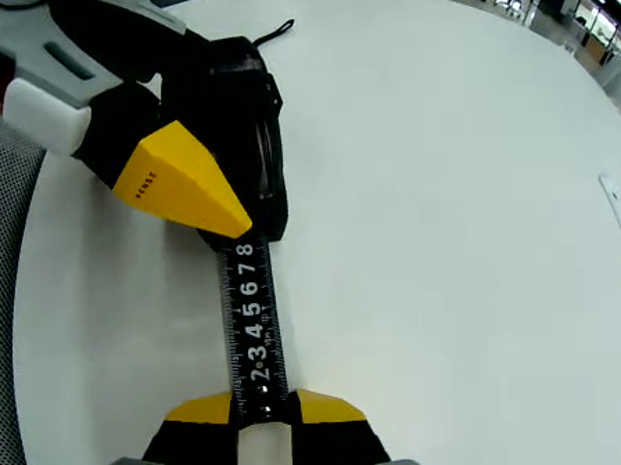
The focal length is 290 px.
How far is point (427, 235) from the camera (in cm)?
14.8
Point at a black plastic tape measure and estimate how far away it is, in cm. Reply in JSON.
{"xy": [246, 271], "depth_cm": 12.8}
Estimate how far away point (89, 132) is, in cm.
7.6
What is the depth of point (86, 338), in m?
0.140
